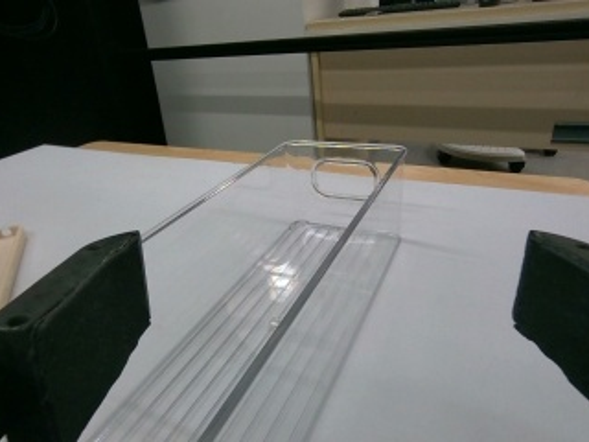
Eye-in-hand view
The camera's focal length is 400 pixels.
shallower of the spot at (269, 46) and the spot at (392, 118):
spot at (269, 46)
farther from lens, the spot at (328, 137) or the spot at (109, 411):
spot at (328, 137)
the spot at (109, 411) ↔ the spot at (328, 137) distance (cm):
150
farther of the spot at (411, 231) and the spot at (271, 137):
spot at (271, 137)
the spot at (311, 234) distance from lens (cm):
33
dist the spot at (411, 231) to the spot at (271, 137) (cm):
143
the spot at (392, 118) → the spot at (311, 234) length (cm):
125
